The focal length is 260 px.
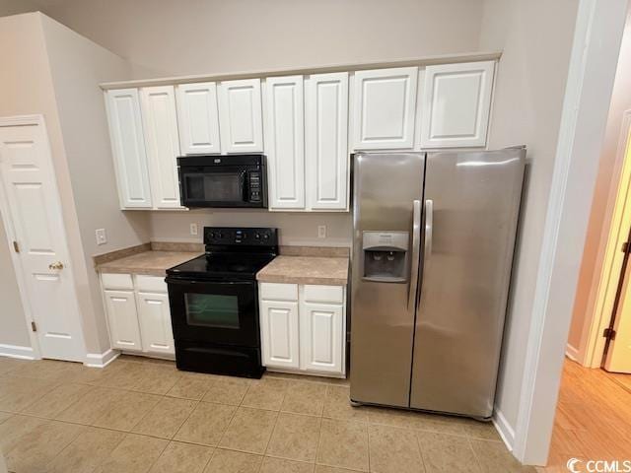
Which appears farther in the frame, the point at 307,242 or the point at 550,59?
the point at 307,242

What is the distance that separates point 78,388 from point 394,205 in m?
2.82

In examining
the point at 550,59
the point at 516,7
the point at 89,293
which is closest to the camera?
the point at 550,59

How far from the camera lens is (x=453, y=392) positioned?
172 centimetres

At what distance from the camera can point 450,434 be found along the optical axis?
1675mm

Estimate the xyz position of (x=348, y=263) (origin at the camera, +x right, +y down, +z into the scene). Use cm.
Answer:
(30, 24, 231)

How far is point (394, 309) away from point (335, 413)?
34.4 inches

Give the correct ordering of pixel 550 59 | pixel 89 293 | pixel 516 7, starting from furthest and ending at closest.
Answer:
pixel 89 293 > pixel 516 7 > pixel 550 59

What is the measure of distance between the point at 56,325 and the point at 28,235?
32.9 inches

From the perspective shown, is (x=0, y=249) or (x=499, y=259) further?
(x=0, y=249)

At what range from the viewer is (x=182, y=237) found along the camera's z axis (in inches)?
109

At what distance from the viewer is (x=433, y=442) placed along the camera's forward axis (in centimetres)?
161

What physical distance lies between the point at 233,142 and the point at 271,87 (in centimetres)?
54

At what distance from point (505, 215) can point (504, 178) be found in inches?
8.1

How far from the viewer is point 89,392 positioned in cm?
203

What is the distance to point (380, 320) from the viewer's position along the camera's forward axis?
1.73 metres

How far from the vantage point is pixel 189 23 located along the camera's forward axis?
2.41 metres

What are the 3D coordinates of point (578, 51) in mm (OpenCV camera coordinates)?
(1173, -825, 1150)

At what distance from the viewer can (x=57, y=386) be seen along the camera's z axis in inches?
82.3

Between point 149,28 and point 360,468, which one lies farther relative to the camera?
point 149,28

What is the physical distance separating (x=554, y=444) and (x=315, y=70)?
9.77ft

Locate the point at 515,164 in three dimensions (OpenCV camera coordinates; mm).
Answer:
(1098, -399, 1418)

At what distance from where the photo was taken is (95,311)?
2248 mm
